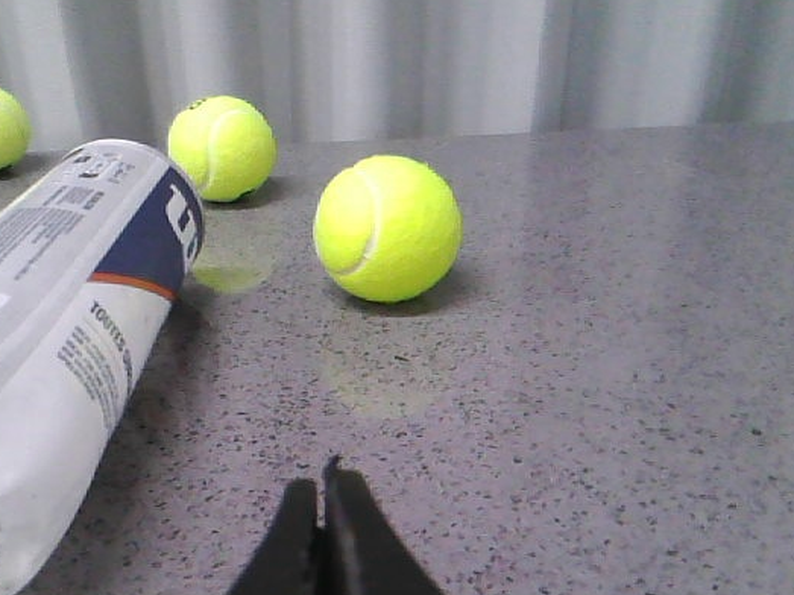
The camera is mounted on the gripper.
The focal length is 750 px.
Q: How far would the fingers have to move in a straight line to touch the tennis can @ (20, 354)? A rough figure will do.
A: Something like 0.11 meters.
